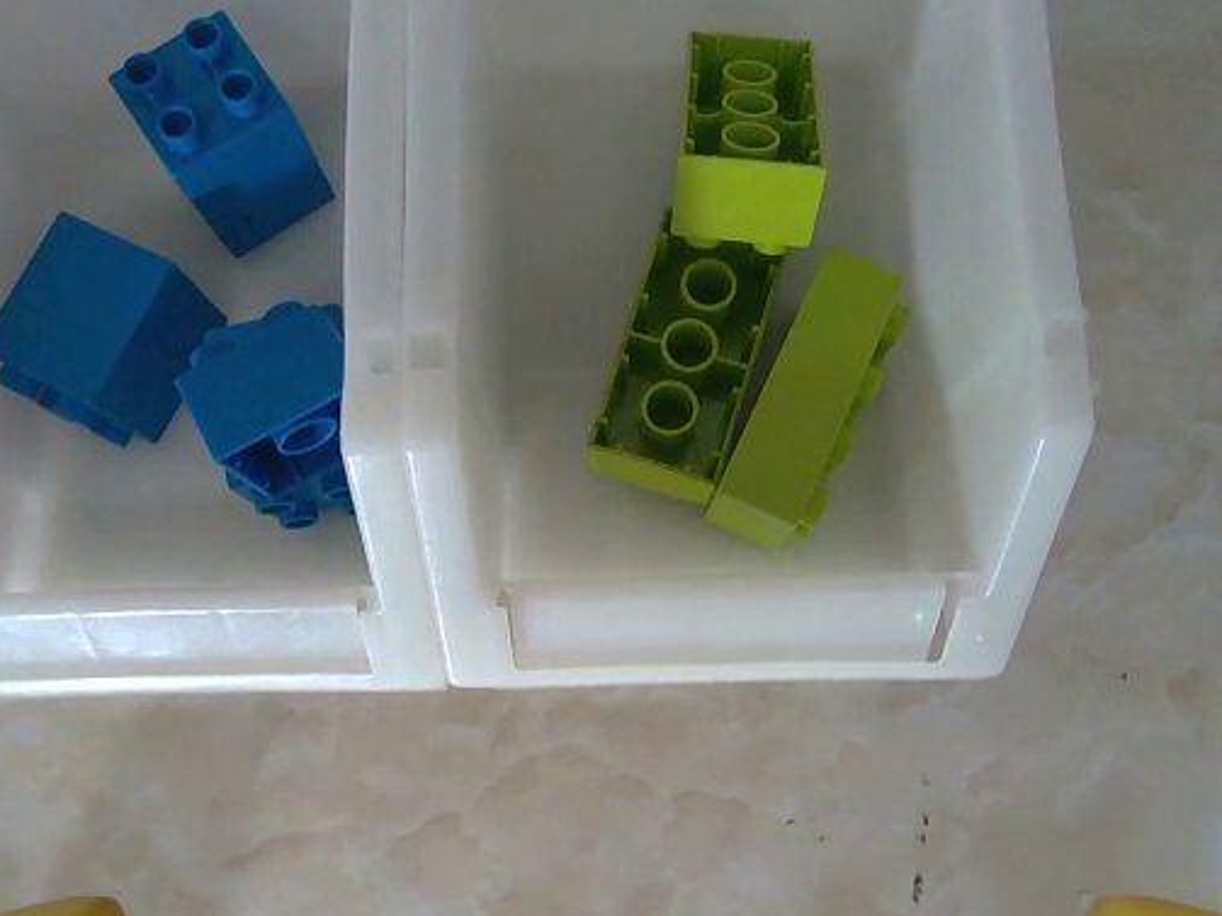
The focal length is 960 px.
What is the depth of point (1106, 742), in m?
0.23
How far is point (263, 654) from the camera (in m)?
0.20
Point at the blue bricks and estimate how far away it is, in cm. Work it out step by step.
Pixel: (93, 321)
Endpoints: (57, 411), (149, 251)
Span in the image = sqrt((149 - 57)^2 + (411 - 251)^2) = 185 px
True span ≈ 4.3 cm
Distance = focal length * true span / span in the image = 960 * 4.3 / 185 = 22.3 cm
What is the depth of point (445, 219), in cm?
17.2
